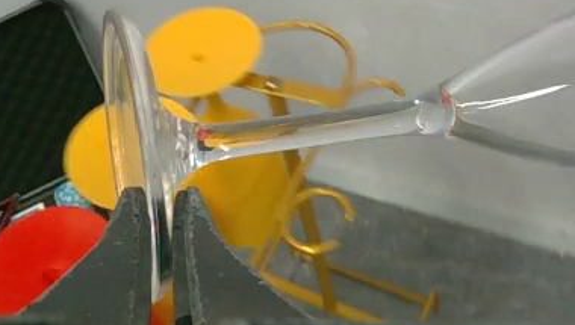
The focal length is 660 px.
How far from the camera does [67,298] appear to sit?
0.271ft

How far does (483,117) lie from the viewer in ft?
0.576

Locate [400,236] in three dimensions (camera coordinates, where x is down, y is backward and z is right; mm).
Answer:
(73, -687, 108)

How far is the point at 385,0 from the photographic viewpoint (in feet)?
1.816

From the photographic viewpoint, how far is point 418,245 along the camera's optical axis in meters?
0.677

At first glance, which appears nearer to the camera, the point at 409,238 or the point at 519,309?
the point at 519,309

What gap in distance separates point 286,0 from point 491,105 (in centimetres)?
44.9

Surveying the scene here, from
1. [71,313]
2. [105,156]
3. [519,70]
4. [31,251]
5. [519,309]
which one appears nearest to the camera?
[71,313]

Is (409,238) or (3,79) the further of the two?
(3,79)

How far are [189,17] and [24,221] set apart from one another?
16.6 centimetres

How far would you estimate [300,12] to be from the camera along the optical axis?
60.7cm

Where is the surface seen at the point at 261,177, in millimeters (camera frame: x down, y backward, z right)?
(10, -446, -19)

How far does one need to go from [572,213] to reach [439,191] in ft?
0.390

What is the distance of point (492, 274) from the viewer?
64.8 cm

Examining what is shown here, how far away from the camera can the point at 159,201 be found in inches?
5.08

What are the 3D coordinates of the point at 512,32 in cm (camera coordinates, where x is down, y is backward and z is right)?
(-10.0, -52.9, 16.8)

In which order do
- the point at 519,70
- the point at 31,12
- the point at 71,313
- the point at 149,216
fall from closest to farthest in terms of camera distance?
the point at 71,313 → the point at 149,216 → the point at 519,70 → the point at 31,12

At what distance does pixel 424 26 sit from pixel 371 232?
9.03 inches

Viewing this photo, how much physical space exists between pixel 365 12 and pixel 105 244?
0.498 meters

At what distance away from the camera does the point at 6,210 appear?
71.1cm

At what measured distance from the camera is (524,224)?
0.676 metres

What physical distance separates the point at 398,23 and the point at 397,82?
69 millimetres

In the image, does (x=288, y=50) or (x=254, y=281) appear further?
(x=288, y=50)
